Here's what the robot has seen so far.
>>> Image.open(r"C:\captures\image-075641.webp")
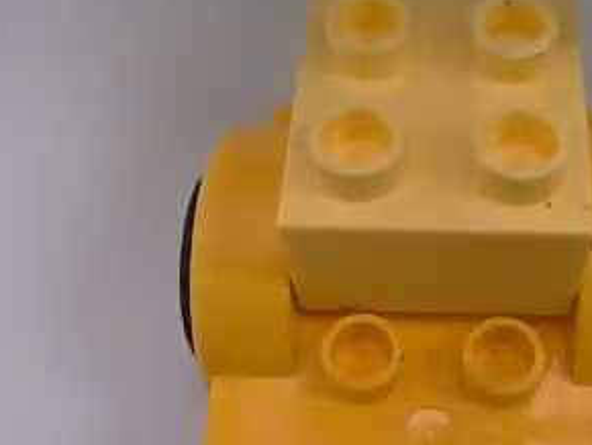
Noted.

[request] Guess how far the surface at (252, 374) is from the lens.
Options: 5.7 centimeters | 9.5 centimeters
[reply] 9.5 centimeters
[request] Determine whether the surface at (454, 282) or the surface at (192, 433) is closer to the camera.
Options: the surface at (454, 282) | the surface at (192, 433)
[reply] the surface at (454, 282)
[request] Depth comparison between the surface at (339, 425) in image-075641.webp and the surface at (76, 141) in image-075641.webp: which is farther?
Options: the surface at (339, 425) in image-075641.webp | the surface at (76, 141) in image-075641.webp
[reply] the surface at (76, 141) in image-075641.webp
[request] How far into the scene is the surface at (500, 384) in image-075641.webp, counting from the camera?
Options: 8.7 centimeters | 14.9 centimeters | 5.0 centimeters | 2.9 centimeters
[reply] 8.7 centimeters
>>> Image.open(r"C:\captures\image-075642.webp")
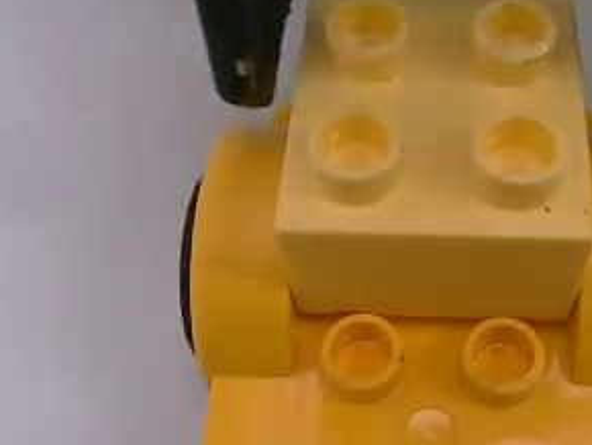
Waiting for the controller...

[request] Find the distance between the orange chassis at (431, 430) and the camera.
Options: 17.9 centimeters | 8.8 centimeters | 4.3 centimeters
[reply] 8.8 centimeters
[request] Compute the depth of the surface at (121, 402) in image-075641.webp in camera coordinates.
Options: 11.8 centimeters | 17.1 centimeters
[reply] 11.8 centimeters
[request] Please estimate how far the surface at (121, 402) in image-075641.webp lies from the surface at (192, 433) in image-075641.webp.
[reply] 1.2 centimeters
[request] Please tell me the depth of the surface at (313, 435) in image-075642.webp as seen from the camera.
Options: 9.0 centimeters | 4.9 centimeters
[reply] 9.0 centimeters
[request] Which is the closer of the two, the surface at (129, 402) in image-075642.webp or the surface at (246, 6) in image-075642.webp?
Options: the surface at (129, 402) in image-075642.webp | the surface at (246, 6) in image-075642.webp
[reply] the surface at (246, 6) in image-075642.webp
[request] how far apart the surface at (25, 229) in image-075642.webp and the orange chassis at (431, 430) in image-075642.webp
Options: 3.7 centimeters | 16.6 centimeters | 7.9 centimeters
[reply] 7.9 centimeters
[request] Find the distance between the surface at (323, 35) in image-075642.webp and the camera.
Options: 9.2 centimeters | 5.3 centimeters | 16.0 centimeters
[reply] 9.2 centimeters
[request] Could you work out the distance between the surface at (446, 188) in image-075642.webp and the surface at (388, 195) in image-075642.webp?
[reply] 0.6 centimeters
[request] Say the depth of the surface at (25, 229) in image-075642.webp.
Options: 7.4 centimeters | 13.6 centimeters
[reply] 13.6 centimeters
